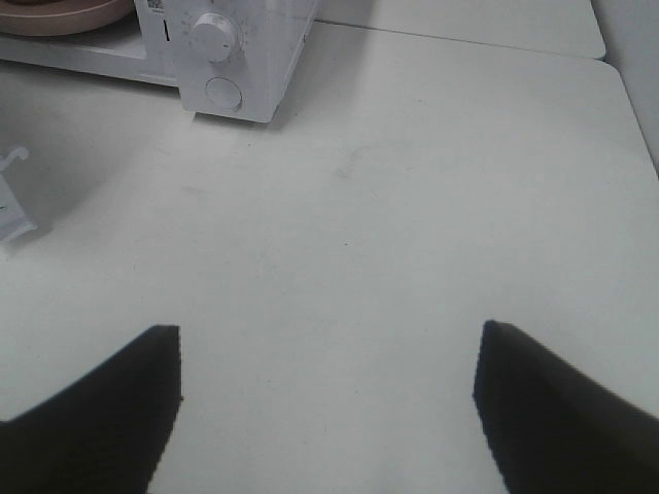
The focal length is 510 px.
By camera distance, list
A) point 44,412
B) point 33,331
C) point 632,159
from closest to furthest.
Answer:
point 44,412
point 33,331
point 632,159

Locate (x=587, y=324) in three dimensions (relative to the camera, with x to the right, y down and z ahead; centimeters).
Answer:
(20.8, 7.9, 41.8)

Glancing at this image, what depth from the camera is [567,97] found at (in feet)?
2.015

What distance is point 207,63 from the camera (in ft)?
1.583

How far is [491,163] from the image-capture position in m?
0.533

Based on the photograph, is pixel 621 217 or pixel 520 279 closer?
pixel 520 279

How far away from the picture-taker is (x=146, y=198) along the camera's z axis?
18.65 inches

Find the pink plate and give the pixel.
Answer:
[62, 13]

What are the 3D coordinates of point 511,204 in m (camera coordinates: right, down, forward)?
(0.176, -0.022, 0.498)

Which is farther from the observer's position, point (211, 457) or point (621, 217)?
point (621, 217)

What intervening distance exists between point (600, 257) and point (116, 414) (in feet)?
1.538

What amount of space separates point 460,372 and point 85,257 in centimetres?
31.4

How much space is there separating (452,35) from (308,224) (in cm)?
38.2

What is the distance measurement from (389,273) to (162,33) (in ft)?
0.973

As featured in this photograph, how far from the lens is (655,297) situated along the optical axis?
44.1 cm

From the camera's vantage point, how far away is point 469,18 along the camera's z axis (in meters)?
0.718

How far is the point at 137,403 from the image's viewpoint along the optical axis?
94mm

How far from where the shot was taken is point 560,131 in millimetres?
573
